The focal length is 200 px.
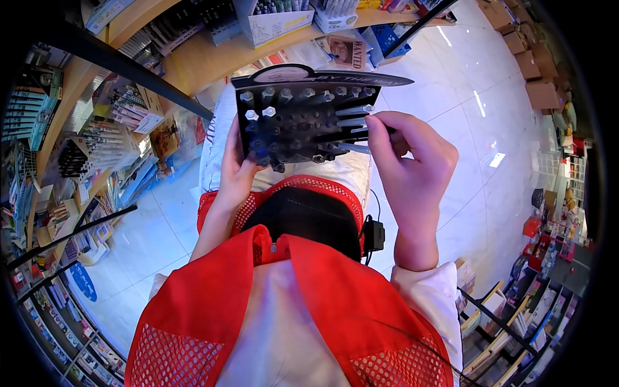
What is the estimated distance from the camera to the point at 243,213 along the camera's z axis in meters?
0.386

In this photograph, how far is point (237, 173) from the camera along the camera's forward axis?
27.0 centimetres

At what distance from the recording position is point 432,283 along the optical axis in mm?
211

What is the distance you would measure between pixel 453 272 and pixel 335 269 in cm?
20.2

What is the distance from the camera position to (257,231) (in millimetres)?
268

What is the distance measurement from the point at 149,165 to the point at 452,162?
986 mm

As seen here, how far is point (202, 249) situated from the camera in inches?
12.00

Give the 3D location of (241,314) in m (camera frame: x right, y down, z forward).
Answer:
(-0.056, 0.120, 0.163)

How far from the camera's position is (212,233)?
30.2cm

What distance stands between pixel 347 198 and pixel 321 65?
0.720 metres

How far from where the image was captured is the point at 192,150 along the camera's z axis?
799 millimetres

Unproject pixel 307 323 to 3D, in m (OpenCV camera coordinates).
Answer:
(0.010, 0.141, 0.182)

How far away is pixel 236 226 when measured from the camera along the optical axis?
1.233 ft

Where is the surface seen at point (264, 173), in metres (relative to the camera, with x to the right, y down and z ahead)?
(-0.071, -0.042, 0.423)

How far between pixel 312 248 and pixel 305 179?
18.0 centimetres

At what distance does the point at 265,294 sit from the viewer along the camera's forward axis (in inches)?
8.14
